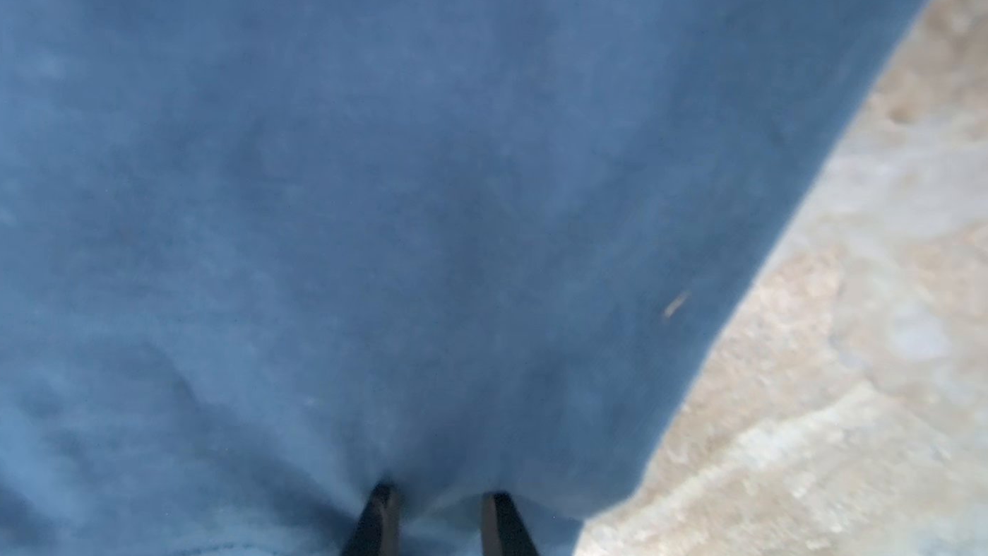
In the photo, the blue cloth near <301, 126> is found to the left of the gripper.
